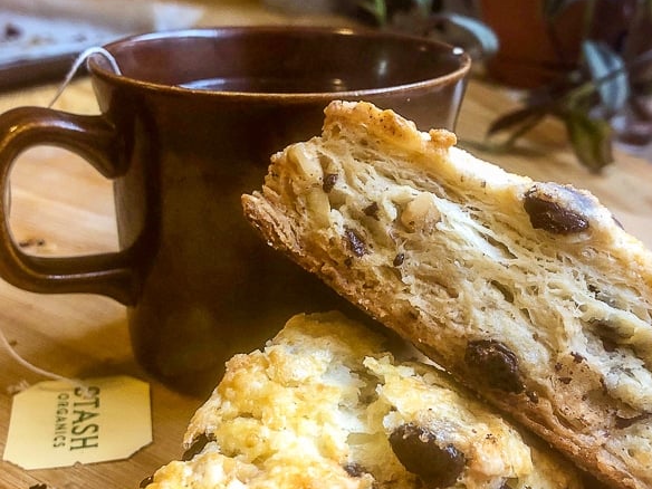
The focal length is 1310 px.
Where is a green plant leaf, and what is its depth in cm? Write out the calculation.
Pixel: (606, 75)
Edges: (593, 40), (620, 109)
Size in pixels = √((620 − 593)² + (109 − 40)²) = 74 px
Actual size ≈ 2.6 cm
Distance from the camera = focal length × actual size / size in pixels = 1310 × 2.6 / 74 = 46.0 cm
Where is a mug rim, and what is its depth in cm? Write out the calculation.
Pixel: (312, 31)
Edges: (87, 61), (469, 61)
Size in pixels = 469 − 87 = 382 px
Actual size ≈ 8.9 cm
Distance from the camera = focal length × actual size / size in pixels = 1310 × 8.9 / 382 = 30.5 cm
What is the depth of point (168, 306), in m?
0.296
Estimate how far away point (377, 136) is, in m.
0.256
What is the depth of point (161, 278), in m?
0.294
